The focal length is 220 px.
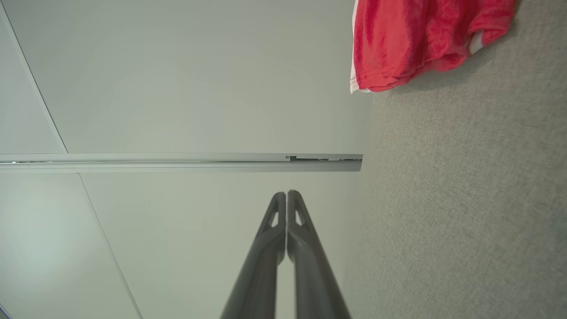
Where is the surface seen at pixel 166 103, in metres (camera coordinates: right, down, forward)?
(-0.354, -0.228, 0.676)

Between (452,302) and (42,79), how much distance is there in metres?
1.069

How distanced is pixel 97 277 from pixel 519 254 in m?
1.371

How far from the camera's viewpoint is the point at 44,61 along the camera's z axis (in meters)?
0.622

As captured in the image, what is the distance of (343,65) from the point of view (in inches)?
24.39

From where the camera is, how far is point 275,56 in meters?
0.616

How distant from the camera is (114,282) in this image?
989mm

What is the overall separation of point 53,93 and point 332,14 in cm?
87.7

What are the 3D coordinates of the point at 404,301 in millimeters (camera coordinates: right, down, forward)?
(133, 133, 228)

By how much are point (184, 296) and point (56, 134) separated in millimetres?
826

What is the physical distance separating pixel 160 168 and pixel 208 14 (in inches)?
19.76

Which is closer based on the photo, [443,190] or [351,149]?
[443,190]

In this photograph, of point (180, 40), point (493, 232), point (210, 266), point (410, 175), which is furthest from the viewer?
point (210, 266)

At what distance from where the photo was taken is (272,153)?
0.731 meters

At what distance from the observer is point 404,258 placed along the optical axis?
0.757 ft

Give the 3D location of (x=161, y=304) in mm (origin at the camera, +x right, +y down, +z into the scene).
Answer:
(-573, 611, 1038)

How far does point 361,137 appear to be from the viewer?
697mm

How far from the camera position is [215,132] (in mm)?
709

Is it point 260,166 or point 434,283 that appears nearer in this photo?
point 434,283

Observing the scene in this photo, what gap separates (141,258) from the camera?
0.928 metres

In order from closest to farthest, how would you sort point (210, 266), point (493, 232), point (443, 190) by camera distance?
point (493, 232)
point (443, 190)
point (210, 266)

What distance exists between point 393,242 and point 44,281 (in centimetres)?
154.3

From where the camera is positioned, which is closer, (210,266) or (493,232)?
(493,232)
